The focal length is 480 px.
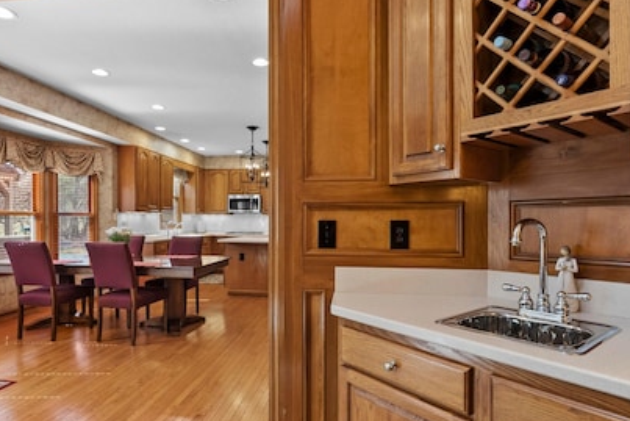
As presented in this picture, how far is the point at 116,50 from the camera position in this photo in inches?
162

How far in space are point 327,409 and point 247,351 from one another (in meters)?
2.42

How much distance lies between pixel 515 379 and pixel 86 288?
475 cm

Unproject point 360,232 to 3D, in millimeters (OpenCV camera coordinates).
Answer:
(184, 92, 1979)

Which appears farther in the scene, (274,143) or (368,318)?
(274,143)

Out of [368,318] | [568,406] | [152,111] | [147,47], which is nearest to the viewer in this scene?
[568,406]

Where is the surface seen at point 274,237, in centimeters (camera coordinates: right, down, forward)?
(-18, 12, 204)

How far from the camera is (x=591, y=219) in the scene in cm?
168

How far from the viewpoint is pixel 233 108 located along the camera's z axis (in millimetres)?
6295

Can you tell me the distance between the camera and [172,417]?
109 inches

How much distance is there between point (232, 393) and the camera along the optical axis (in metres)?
3.19

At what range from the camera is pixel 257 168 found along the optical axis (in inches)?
378

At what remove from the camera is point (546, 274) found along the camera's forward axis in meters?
1.64

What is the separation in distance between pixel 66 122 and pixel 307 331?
15.8ft

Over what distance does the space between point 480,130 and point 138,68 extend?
392 centimetres

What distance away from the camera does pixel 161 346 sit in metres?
4.31

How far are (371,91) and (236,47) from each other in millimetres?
2528

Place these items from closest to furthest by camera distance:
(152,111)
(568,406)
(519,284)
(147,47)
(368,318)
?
(568,406) → (368,318) → (519,284) → (147,47) → (152,111)

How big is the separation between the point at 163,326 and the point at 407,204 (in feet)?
12.3

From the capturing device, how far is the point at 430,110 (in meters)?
1.73

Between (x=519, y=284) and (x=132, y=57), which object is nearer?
(x=519, y=284)

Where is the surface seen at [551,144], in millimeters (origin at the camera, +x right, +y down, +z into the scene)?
(851, -236, 1775)
